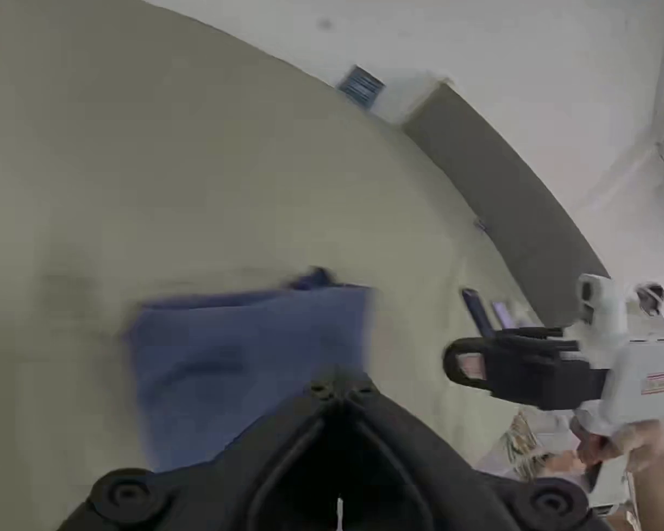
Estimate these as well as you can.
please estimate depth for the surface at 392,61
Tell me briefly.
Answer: Close to 41.6 inches.
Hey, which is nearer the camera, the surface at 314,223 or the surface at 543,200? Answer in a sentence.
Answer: It looks like the surface at 314,223 is nearer.
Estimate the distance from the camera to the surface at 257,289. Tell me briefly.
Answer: Estimated at 11.7 inches.
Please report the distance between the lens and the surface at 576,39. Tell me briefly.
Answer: Roughly 43.4 inches.
